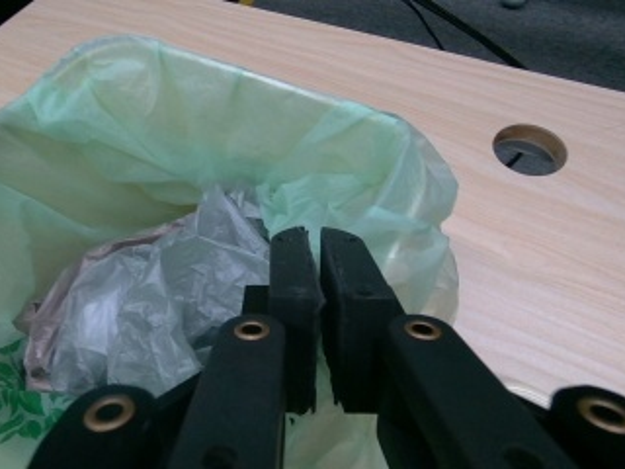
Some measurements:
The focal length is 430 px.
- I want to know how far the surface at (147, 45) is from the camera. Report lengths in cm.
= 17.3
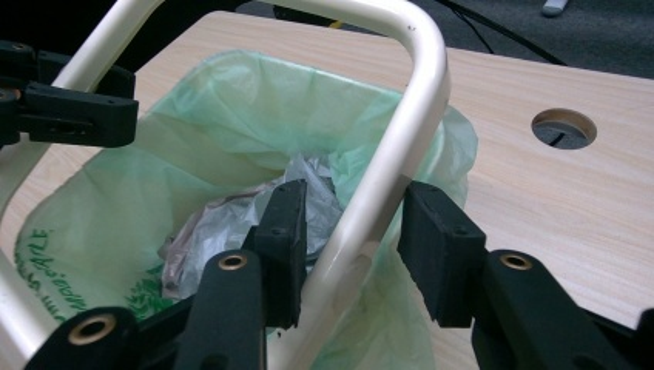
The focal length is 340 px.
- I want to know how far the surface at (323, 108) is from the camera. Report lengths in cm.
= 19.3
